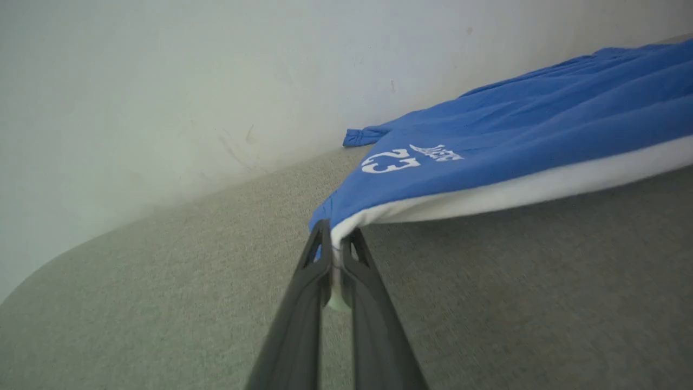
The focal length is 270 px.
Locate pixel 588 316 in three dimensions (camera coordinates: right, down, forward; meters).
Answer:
(0.127, 0.067, 0.132)

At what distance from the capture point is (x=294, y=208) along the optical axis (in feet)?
0.890

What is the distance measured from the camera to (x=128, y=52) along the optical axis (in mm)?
266

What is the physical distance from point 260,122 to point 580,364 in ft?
1.229

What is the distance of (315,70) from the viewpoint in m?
0.337

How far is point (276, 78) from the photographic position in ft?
1.082

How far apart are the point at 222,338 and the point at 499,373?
0.174 metres

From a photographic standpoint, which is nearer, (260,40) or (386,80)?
(260,40)

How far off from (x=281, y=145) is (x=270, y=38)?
5.68 inches

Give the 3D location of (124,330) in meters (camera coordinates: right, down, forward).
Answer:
(-0.184, 0.119, 0.211)

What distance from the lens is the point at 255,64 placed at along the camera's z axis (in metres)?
0.312

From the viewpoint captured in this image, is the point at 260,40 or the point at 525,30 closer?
the point at 260,40

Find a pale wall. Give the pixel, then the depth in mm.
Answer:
[189, 81], 303 mm

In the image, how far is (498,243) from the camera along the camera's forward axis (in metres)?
0.177

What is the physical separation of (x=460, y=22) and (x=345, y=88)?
0.585 ft

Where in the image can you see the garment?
(515, 135)

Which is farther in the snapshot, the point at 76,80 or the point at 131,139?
the point at 131,139

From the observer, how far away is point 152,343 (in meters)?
0.195

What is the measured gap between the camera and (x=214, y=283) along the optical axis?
0.737 ft
